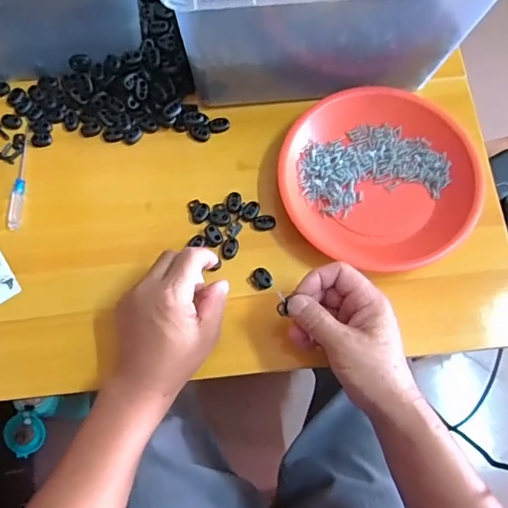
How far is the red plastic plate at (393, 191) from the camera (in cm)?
45.7
